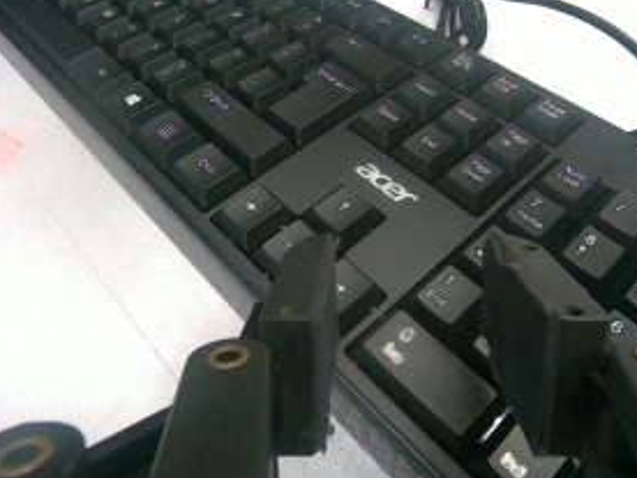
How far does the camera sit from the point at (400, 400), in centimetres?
11.6
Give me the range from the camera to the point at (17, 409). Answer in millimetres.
140
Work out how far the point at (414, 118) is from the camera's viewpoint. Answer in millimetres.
169
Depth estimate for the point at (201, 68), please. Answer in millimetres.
200
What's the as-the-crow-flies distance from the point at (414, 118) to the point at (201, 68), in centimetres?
8.7
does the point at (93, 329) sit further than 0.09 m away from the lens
yes
